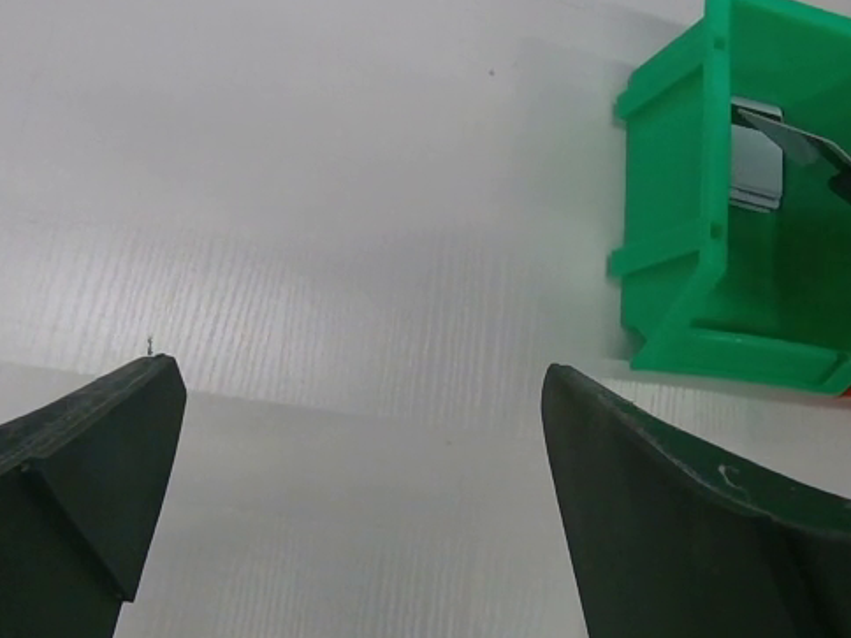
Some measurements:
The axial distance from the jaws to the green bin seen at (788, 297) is 6.2 inches.
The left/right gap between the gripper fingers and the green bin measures 9.0 inches right.
